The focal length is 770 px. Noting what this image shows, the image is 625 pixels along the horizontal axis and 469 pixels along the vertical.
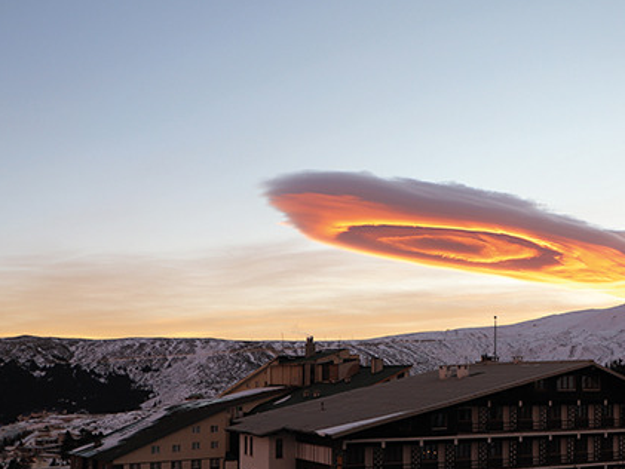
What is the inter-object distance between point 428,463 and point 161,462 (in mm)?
39758

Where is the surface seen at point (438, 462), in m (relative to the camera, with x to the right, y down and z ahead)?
(7.96, 14.52, 47.69)

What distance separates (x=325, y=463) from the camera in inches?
1856

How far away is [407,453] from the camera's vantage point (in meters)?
46.9

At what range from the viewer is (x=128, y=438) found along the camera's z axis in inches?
3182

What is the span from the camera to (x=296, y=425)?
51.4 metres

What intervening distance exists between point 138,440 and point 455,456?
41.1m

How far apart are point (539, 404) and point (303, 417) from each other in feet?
54.5

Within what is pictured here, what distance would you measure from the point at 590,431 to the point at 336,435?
20.4 metres

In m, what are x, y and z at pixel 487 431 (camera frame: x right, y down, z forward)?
(11.51, 13.05, 49.39)

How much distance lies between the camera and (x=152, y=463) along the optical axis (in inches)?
3094

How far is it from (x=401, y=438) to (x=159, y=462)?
40.1 meters

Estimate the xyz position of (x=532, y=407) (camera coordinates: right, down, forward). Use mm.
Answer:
(15031, 11956, 51191)

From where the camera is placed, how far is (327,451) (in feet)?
154

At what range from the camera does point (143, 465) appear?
7817cm

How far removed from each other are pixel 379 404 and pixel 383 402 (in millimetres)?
486

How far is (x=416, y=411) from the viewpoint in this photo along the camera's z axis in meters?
46.5

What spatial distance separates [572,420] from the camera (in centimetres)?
5269
